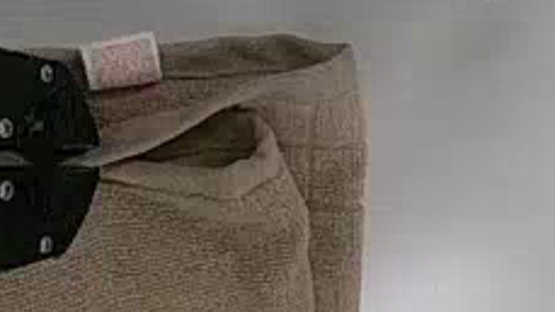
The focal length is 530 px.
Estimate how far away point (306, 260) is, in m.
0.264
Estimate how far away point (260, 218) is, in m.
0.246
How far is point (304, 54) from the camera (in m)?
0.251
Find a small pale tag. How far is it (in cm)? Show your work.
Position in the image: (122, 59)
Endpoints: (84, 70), (158, 55)
Size in pixels = sqrt((158 - 84)^2 + (70 - 55)^2) = 76 px
Actual size: about 3.0 cm
Distance = focal length * actual size / size in pixels = 530 * 3.0 / 76 = 20.9 cm
